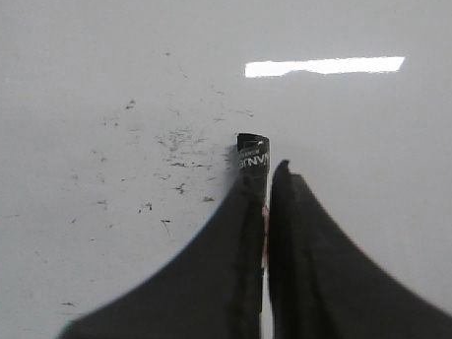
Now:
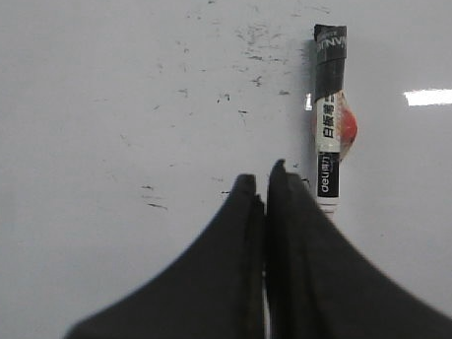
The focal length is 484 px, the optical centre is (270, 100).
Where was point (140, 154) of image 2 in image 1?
[58, 270]
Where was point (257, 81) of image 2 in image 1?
[180, 188]
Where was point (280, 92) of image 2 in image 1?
[204, 199]
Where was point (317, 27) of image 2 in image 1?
[240, 136]
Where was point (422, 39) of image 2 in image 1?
[344, 141]
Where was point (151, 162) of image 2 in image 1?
[70, 278]
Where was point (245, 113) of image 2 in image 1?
[168, 222]
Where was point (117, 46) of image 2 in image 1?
[27, 158]
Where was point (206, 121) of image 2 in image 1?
[127, 233]
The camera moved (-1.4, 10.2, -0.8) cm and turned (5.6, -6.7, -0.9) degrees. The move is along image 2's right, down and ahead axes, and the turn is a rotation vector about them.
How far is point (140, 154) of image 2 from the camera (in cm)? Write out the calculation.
Match in image 1: (58, 270)
Lens distortion: small
With the camera's turn undone = (58, 270) rotated by (-5.6, 6.7, 0.9) degrees = (113, 313)
Parallax in y = 313 - 154 = 159 px
Pixels from centre = 313 - 100 = 213 px
Depth = (focal length · move down - pixels from centre · move ahead) / parallax = (484 · 10.2 - 213 · (-0.8)) / 159 = (4936.8 - (-170.4)) / 159 = 5107.2 / 159 = 32.1 cm
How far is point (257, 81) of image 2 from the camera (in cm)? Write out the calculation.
Match in image 1: (180, 188)
Lens distortion: small
With the camera's turn undone = (180, 188) rotated by (-5.6, 6.7, 0.9) degrees = (234, 235)
Parallax in y = 235 - 81 = 154 px
Pixels from centre = 235 - 100 = 135 px
Depth = (focal length · move down - pixels from centre · move ahead) / parallax = (484 · 10.2 - 135 · (-0.8)) / 154 = (4936.8 - (-108)) / 154 = 5044.8 / 154 = 32.8 cm
